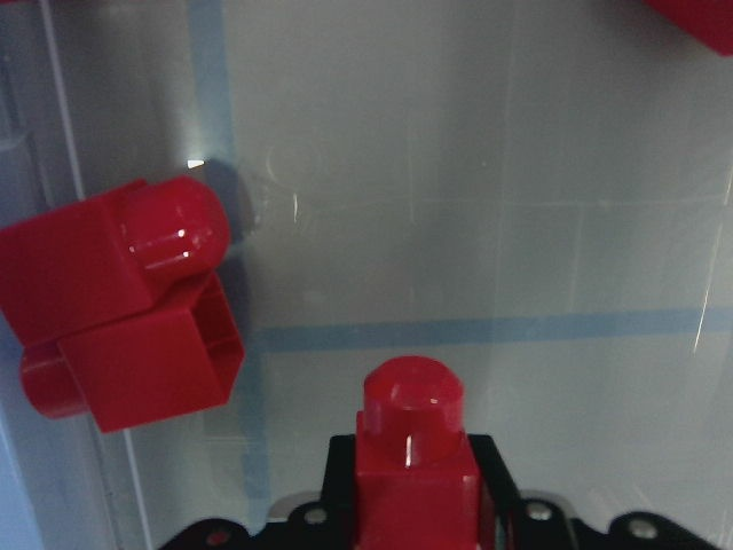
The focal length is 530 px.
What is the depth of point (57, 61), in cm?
15.1
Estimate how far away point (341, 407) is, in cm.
19.6
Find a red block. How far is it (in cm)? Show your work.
Position in the image: (418, 478)
Endpoints: (356, 453), (472, 453)
Apparent span = 472 - 356 = 116 px
Physical span ≈ 3.0 cm
Distance from the camera = focal length × physical span / apparent span = 530 × 3.0 / 116 = 13.7 cm
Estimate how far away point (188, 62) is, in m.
0.155
